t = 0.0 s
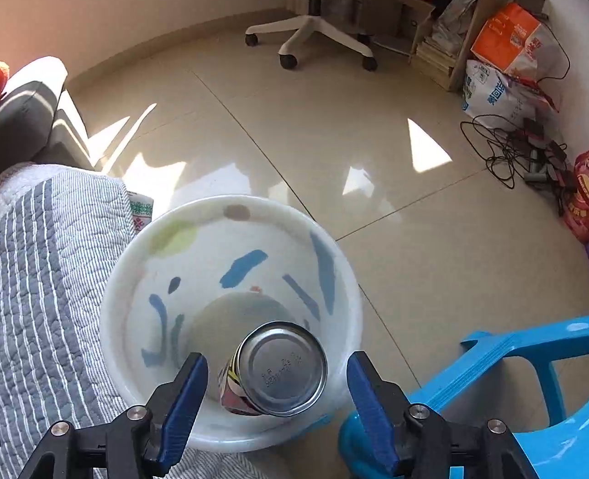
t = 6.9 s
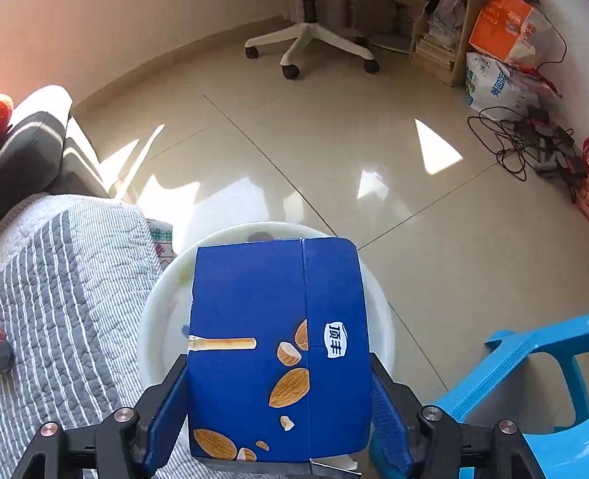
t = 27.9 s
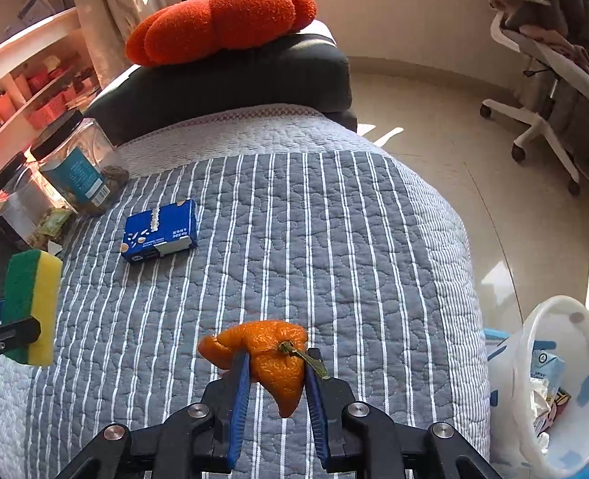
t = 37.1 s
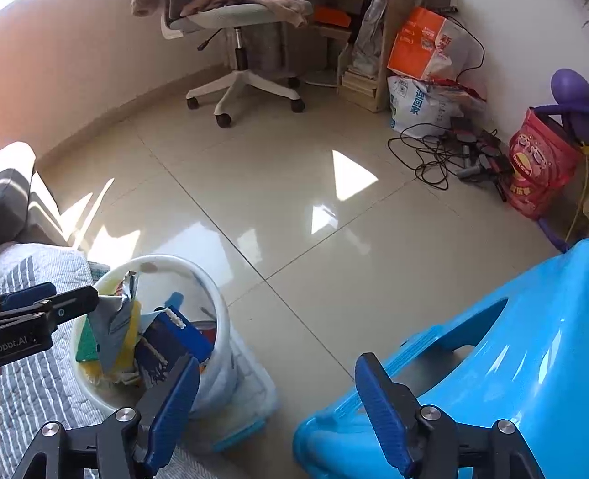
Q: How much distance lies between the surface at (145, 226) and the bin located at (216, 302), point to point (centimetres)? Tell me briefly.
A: Roughly 61.8 centimetres.
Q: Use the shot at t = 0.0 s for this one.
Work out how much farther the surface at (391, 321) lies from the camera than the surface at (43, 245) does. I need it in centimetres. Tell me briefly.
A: That's about 25.1 centimetres.
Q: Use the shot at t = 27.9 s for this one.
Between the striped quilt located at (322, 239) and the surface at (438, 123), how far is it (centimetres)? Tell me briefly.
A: 96.0 centimetres
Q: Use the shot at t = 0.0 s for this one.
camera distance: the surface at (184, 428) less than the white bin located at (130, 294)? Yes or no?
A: yes
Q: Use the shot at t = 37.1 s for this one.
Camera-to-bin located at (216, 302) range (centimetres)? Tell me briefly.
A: Roughly 26.3 centimetres from the viewpoint.
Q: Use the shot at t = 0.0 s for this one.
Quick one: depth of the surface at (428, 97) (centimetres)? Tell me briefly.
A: That's 88.8 centimetres.
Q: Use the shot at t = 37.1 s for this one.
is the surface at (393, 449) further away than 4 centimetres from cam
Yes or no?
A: yes
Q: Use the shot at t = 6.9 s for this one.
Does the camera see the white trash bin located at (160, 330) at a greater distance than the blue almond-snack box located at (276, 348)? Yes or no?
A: yes
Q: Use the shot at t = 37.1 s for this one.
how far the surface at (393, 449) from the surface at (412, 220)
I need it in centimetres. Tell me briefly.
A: 76.2 centimetres or so.
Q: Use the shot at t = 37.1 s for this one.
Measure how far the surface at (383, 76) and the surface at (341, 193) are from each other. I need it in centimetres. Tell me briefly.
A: Around 65.9 centimetres, point to point.
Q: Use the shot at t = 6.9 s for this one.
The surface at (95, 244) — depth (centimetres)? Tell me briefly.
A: Estimated at 27.5 centimetres.
